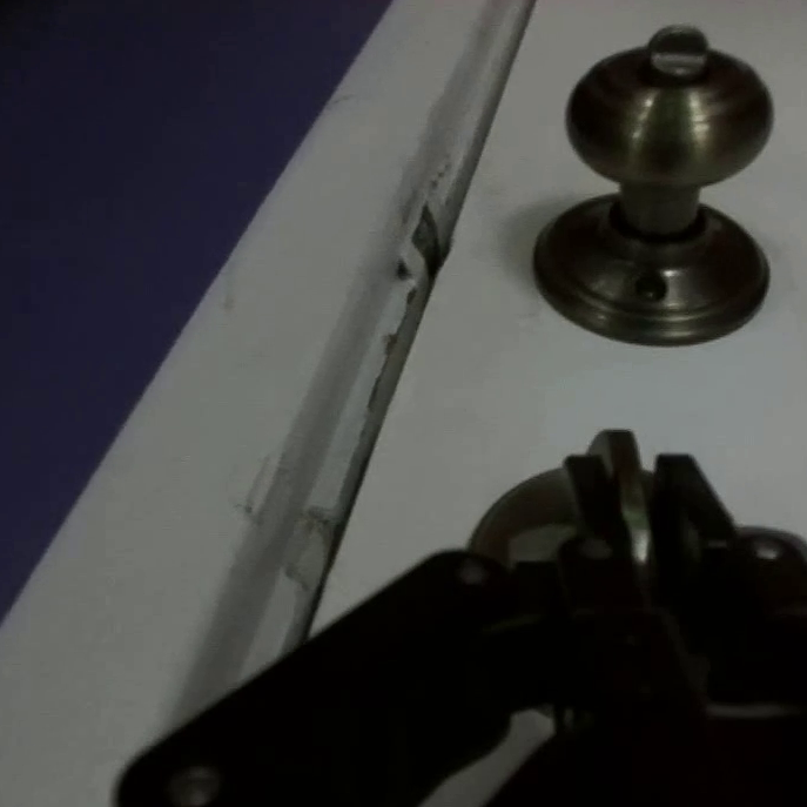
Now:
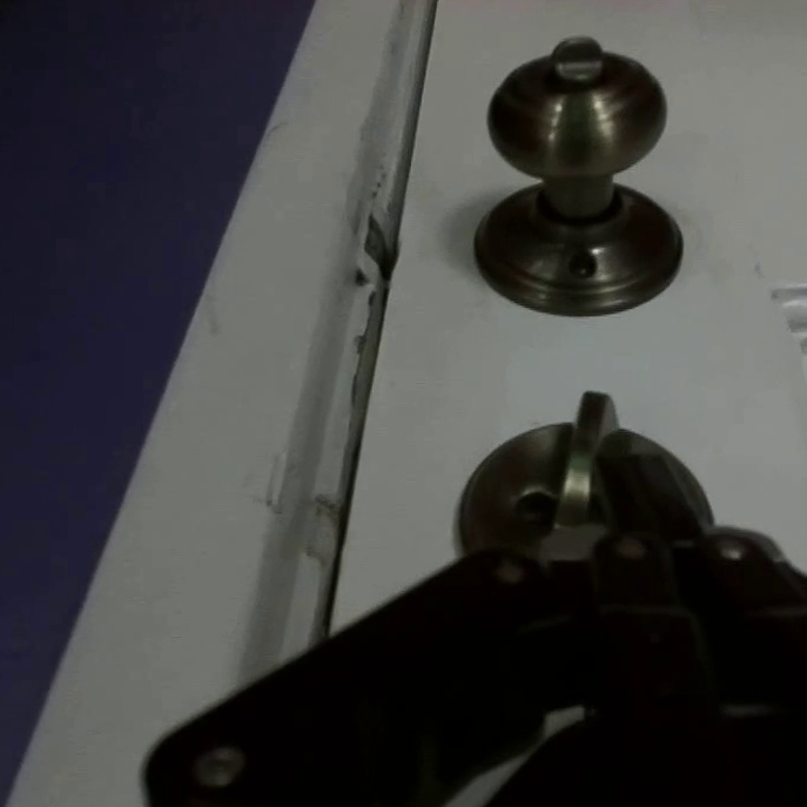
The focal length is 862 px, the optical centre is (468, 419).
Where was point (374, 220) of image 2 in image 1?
[428, 211]
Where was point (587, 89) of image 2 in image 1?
[685, 86]
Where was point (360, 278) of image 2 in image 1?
[401, 272]
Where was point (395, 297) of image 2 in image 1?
[437, 297]
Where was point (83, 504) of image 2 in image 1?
[55, 479]
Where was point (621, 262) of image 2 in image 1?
[696, 289]
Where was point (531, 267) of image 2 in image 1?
[593, 282]
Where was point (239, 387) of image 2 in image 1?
[243, 372]
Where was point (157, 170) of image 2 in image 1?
[210, 132]
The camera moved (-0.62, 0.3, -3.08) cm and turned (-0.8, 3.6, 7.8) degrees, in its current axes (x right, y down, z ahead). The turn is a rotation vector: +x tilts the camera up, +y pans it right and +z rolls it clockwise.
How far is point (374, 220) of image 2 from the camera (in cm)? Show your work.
Match in image 1: (428, 211)
Lens distortion: small
With the camera's turn undone = (428, 211) rotated by (0.8, -3.6, -7.8) degrees = (344, 208)
Shift in x = 344 - 374 = -30 px
Pixels from centre = 344 - 468 = -124 px
Depth = (focal length · move right - pixels from centre · move ahead) / shift = (862 · (-0.62) - (-124) · (-3.08)) / (-30) = (-534.44 - 381.92) / (-30) = -916.36 / (-30) = 30.5 cm
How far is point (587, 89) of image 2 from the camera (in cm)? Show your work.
Match in image 1: (685, 86)
Lens distortion: small
With the camera's turn undone = (685, 86) rotated by (0.8, -3.6, -7.8) degrees = (582, 54)
Shift in y = 54 - 89 = -35 px
Pixels from centre = 54 - 419 = -365 px
Depth = (focal length · move down - pixels from centre · move ahead) / shift = (862 · 0.3 - (-365) · (-3.08)) / (-35) = (258.6 - 1124.2) / (-35) = -865.6 / (-35) = 24.7 cm
